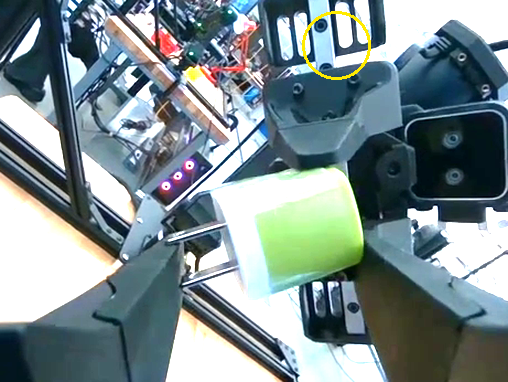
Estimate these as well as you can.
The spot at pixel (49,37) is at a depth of 0.411 metres.
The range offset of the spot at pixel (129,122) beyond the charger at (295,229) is 2.603 metres.
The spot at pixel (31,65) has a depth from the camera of 1.981 metres.
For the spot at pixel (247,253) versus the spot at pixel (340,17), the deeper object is the spot at pixel (340,17).
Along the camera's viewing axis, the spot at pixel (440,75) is 0.235 metres out.
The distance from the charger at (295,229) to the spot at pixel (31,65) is 2.398 metres.
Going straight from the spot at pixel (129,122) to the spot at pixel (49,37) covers 2.422 metres.
